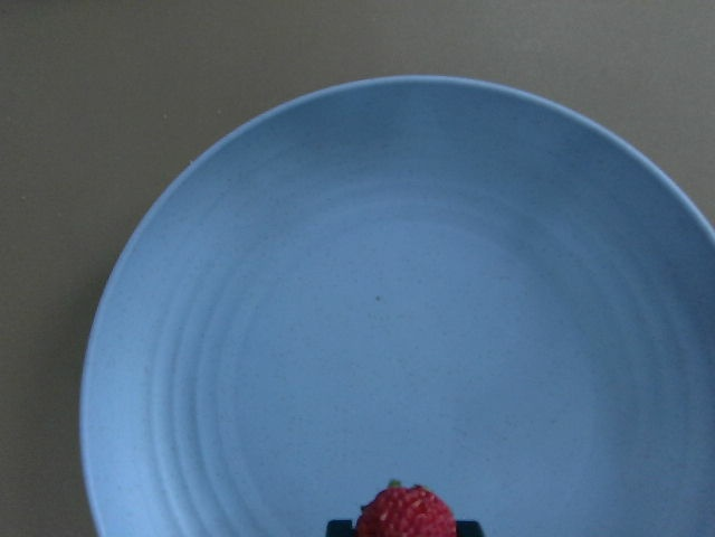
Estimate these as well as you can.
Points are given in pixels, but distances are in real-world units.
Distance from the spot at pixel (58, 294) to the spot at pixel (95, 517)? It comes to 3.7 in.
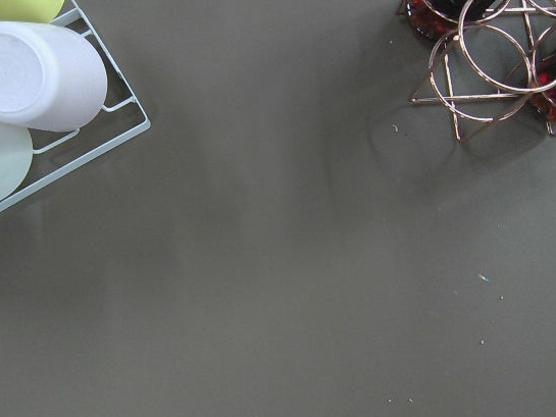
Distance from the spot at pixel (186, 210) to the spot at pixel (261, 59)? It comes to 6.3 in.
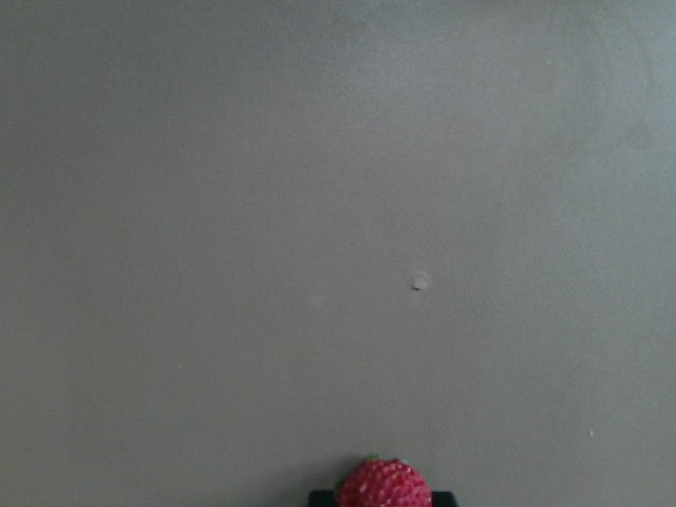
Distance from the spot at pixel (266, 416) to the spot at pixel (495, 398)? It comes to 3.0 in.
